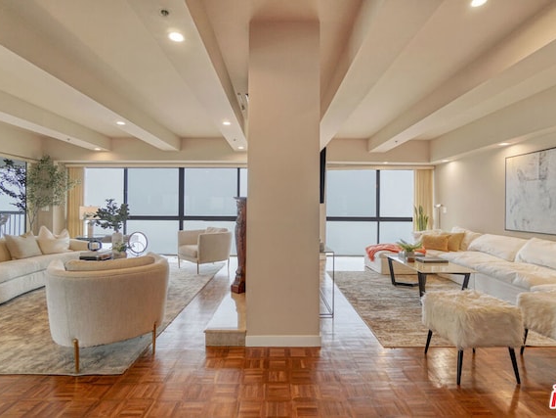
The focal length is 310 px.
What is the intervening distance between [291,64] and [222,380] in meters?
2.71

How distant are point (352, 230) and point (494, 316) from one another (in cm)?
594

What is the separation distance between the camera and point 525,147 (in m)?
4.90

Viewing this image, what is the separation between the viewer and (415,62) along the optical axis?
3420 millimetres

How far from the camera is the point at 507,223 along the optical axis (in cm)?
523

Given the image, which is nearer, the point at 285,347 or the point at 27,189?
the point at 285,347

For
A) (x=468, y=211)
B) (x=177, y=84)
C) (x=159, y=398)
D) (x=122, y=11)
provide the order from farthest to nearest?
1. (x=468, y=211)
2. (x=177, y=84)
3. (x=122, y=11)
4. (x=159, y=398)

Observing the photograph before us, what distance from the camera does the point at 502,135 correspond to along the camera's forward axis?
4898mm

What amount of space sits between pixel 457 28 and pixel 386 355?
2.95 metres

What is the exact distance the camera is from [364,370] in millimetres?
2412

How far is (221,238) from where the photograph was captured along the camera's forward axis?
19.7ft

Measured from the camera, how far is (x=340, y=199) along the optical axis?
26.4 feet

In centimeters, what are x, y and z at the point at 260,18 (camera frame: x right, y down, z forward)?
(-16, -171, 279)

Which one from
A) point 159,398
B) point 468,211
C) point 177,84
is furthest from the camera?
point 468,211

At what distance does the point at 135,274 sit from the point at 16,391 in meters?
1.04

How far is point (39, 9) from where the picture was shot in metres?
2.57

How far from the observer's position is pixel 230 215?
8129mm

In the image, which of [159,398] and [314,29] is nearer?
[159,398]

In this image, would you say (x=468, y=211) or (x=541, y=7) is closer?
(x=541, y=7)

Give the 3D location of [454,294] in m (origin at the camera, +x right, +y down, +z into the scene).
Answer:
(1.50, 0.72, 2.61)

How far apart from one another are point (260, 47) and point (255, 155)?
3.25ft

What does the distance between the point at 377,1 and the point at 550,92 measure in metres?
3.43

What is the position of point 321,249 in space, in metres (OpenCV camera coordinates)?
(0.51, 0.46, 3.58)
